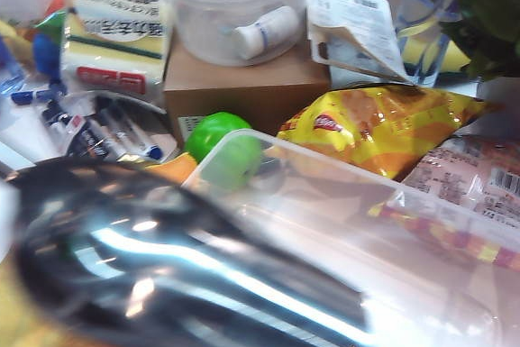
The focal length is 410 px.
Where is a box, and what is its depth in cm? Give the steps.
Position in the image: (266, 93)
Endpoints: (164, 89), (321, 95)
Size in pixels = sqrt((321 - 164)**2 + (95 - 89)**2) = 157 px
Actual size ~ 16.3 cm
Depth = focal length * actual size / size in pixels = 410 * 16.3 / 157 = 42.6 cm
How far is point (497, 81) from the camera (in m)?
0.367
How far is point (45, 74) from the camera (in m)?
0.545
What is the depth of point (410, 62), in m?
0.469
